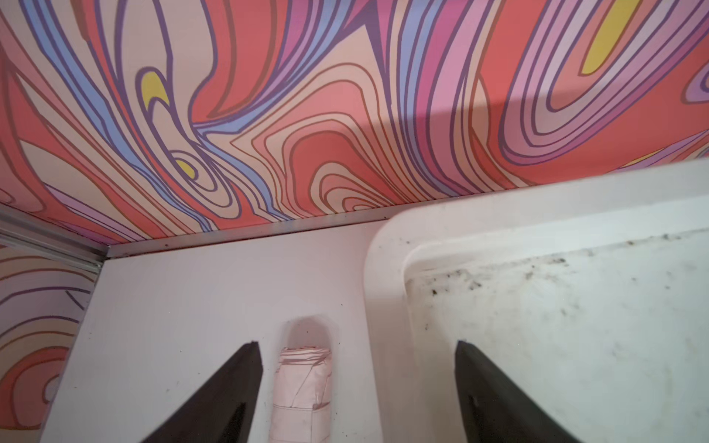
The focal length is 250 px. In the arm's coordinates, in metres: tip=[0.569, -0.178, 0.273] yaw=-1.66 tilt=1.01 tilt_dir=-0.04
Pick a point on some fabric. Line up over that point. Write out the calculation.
Fabric: at (304, 374)
Going straight down, the gripper lands at: (371, 369)
Offset right in the picture ≈ -0.076 m
Offset up in the picture ≈ -0.005 m
Picture right, in the arm's axes = (cos(yaw), sin(yaw)) = (cos(-1.66), sin(-1.66)) = (-0.089, -0.996)
Picture up, in the arm's axes = (-sin(yaw), cos(yaw)) = (0.996, -0.089)
Move = offset right × picture right + offset up × picture up = -0.076 × (-0.089, -0.996) + (-0.005) × (0.996, -0.089) = (0.002, 0.076) m
Target = tip + move = (0.569, -0.178) + (0.002, 0.076) = (0.571, -0.102) m
Length of the move = √(0.002² + 0.076²) = 0.076 m
Lined up before moving (within 0.02 m)? 0.076 ≥ 0.02, so no
